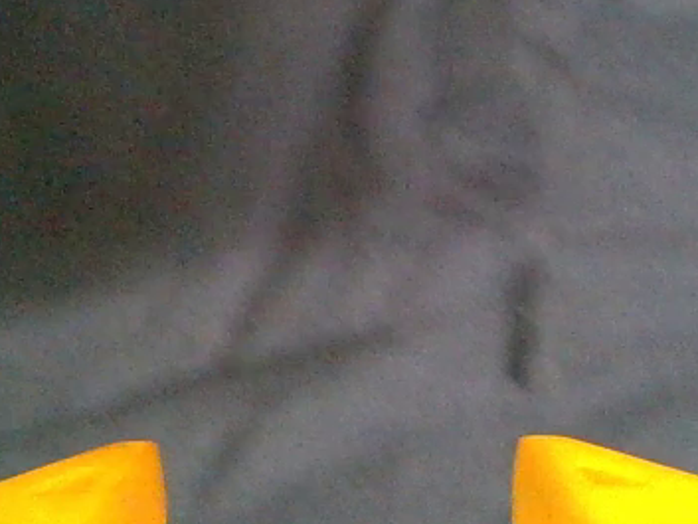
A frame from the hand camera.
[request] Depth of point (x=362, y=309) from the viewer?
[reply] 17.4cm
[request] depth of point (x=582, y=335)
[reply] 19.4cm
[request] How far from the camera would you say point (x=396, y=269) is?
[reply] 17.6cm
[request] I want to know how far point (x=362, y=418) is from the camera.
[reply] 17.8cm
